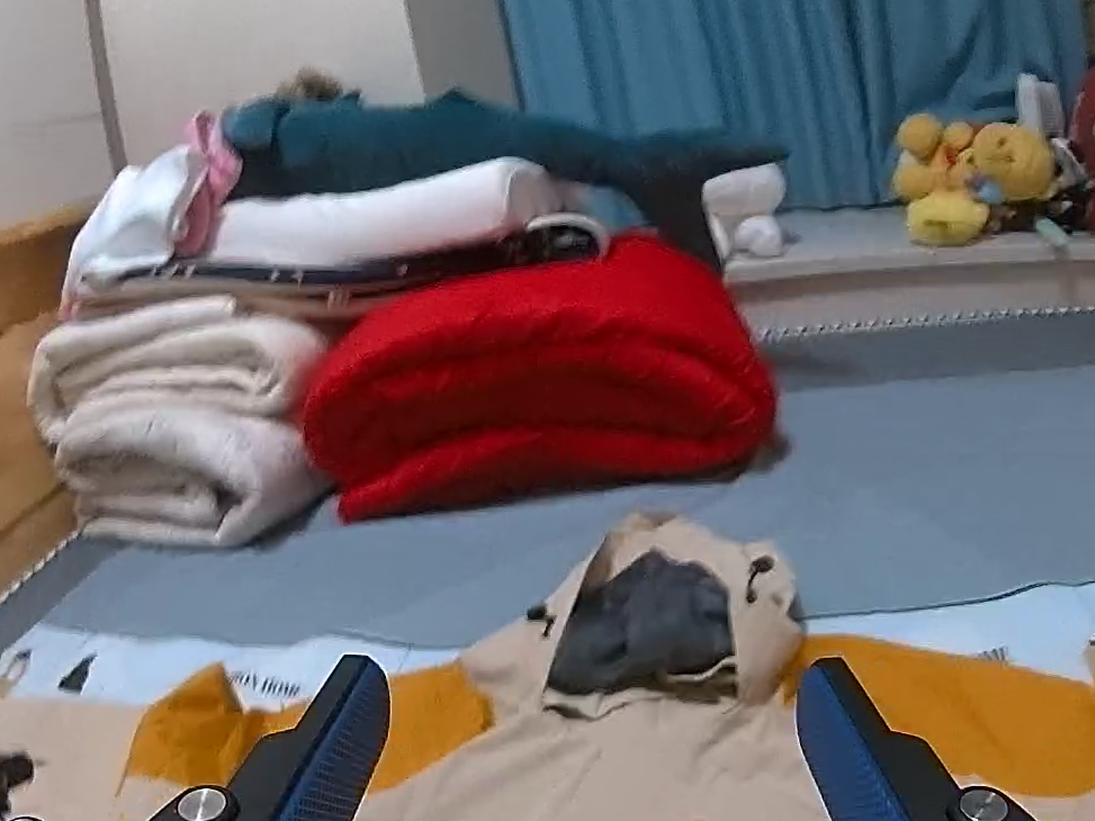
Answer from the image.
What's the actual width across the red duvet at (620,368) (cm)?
26.1
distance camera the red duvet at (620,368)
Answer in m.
0.719
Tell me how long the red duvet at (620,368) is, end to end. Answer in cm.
52.2
